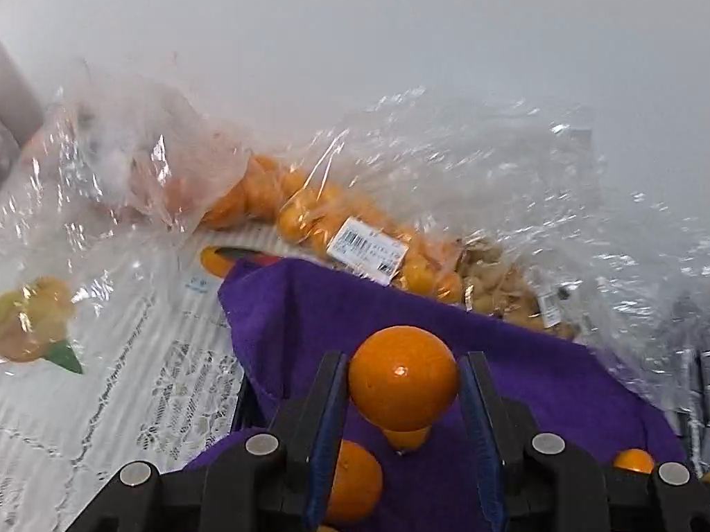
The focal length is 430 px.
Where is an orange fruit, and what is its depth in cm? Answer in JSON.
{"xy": [403, 382], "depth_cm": 10.7}
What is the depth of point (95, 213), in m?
0.215
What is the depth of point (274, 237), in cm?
35.1
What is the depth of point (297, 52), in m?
0.362
